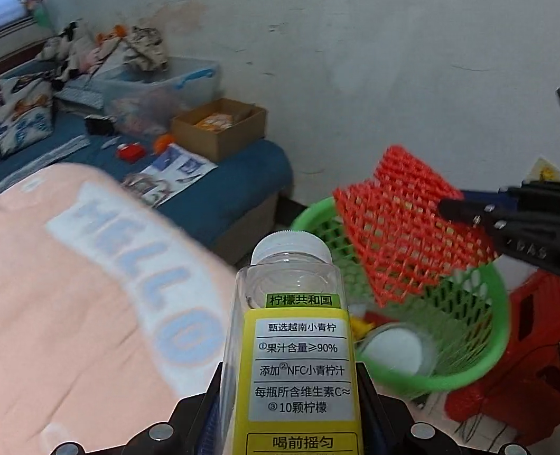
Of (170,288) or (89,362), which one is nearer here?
(89,362)

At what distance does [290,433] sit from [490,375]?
0.884 m

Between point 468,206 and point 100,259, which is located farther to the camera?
point 100,259

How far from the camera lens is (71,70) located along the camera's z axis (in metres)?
1.268

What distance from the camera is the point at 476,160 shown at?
0.775m

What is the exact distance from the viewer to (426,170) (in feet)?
0.797

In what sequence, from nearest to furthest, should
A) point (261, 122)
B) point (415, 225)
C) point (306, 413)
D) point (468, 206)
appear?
point (306, 413)
point (468, 206)
point (415, 225)
point (261, 122)

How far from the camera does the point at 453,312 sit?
1.280 ft

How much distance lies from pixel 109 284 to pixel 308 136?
0.901m

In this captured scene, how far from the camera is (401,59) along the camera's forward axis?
75.6cm

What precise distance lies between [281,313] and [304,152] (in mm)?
1057

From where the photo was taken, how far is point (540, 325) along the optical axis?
570mm

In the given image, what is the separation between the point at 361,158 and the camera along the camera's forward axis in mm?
998

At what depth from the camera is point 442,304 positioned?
40.6 cm

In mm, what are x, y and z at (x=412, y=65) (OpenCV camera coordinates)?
(342, -453, 747)

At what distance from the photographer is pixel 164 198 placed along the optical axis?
0.851 meters

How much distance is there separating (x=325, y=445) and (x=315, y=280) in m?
0.054

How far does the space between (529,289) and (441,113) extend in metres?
0.553

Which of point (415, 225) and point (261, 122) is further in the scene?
point (261, 122)

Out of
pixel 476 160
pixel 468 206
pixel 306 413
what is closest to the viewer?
pixel 306 413

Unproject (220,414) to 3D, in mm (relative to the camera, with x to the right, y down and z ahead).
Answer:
(-18, 52, 81)

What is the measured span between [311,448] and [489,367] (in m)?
0.267

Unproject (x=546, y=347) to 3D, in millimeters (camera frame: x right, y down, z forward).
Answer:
(612, 240, 520)
